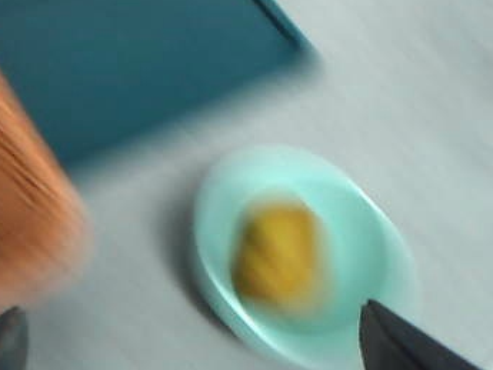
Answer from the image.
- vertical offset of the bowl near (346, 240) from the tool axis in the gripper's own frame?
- 114 mm down
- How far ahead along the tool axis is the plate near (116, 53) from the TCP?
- roughly 348 mm
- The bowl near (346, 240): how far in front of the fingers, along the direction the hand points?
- roughly 258 mm
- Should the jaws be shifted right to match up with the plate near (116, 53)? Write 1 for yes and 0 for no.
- 0
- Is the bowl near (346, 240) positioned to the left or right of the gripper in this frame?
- right
